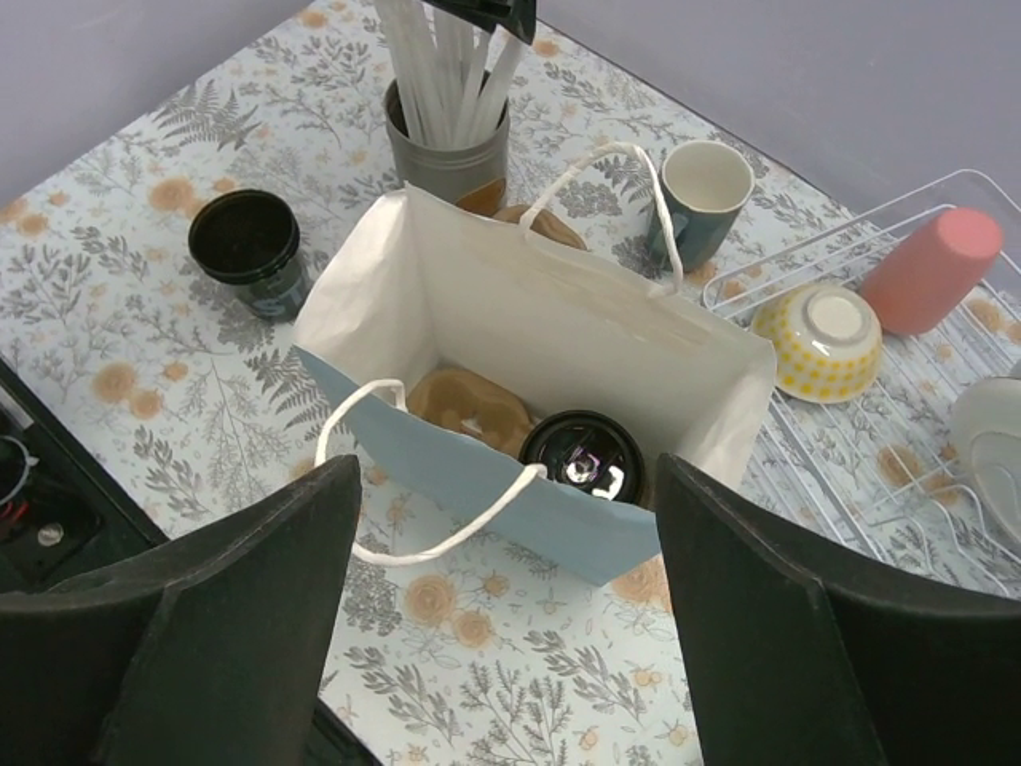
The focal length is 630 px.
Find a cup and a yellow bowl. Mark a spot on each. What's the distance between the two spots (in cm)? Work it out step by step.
Cup: pixel (243, 238), depth: about 57.3 cm
Yellow bowl: pixel (823, 331), depth: about 53.7 cm
Offset in the image plane: about 52.4 cm
Depth offset = 57.3 - 53.7 = 3.6 cm
Total distance = sqrt(offset in the image plane^2 + depth offset^2) = sqrt(52.4^2 + 3.6^2) = 52.5 cm
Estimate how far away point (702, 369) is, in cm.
35.5
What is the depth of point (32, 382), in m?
0.580
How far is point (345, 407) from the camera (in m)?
0.247
